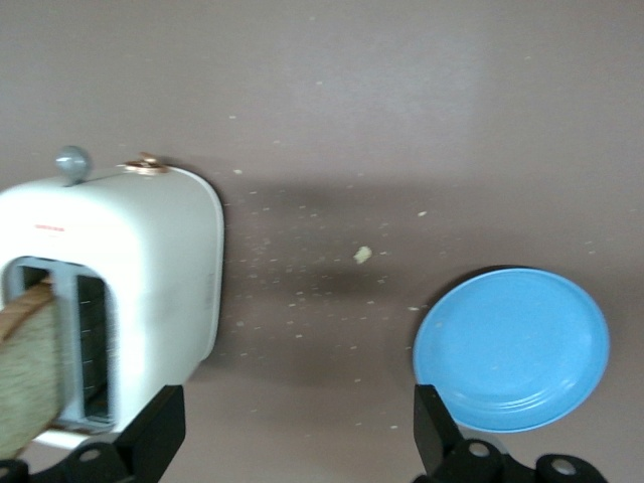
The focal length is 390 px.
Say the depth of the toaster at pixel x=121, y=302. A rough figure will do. 28 centimetres
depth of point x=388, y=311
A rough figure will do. 44 centimetres
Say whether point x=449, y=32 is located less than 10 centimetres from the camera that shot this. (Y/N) N
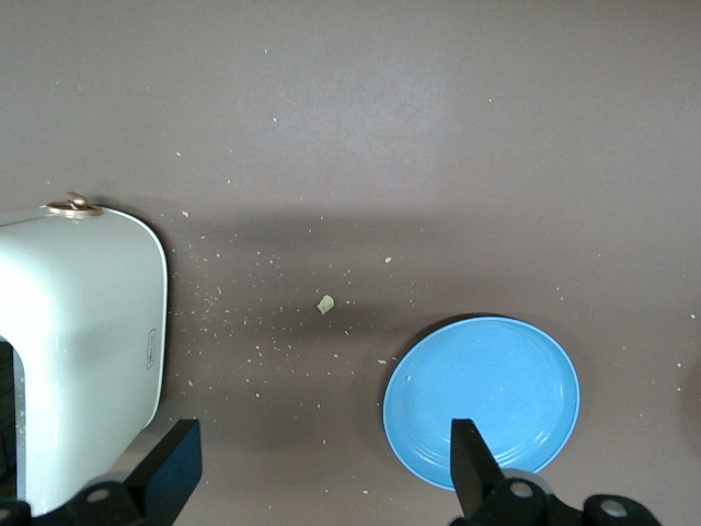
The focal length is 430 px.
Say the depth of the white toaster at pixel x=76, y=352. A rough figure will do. 27 centimetres
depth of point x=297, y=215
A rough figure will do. 40 centimetres
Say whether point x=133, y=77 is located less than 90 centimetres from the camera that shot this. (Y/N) Y
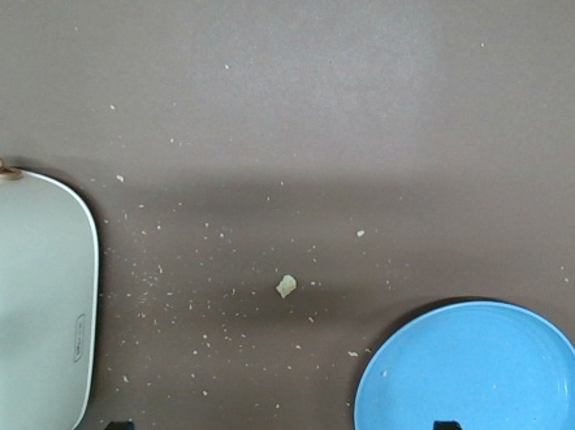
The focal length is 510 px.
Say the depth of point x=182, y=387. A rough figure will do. 44 centimetres
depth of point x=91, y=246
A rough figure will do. 40 centimetres
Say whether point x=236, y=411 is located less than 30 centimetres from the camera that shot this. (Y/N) N
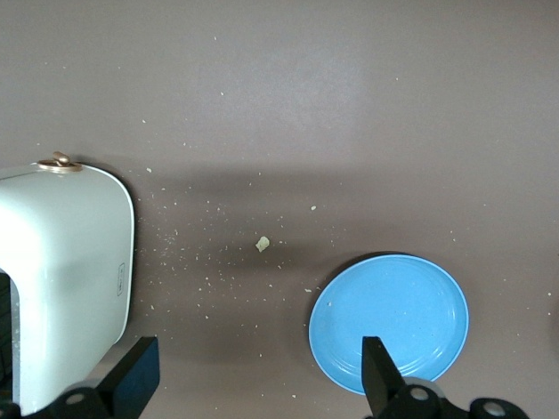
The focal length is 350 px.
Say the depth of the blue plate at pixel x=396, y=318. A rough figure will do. 44 centimetres
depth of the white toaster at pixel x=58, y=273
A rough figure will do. 27 centimetres
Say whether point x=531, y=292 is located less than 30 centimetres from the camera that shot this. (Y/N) N
